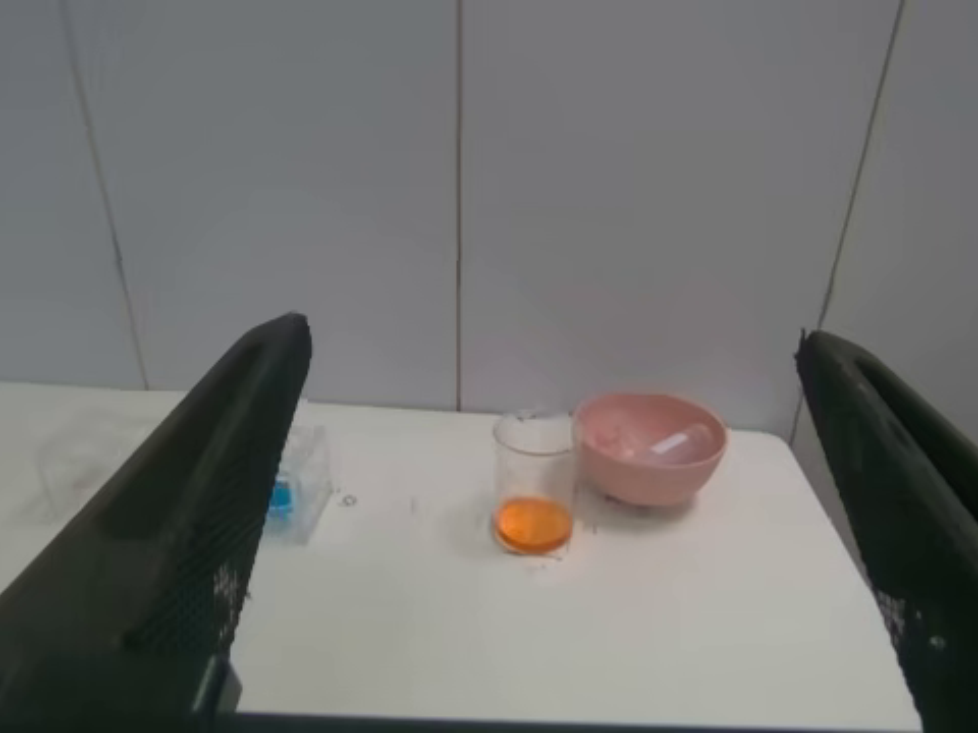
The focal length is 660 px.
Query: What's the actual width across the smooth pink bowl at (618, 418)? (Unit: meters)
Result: I'd say 0.147 m.
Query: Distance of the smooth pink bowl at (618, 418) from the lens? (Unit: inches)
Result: Close to 27.9 in.
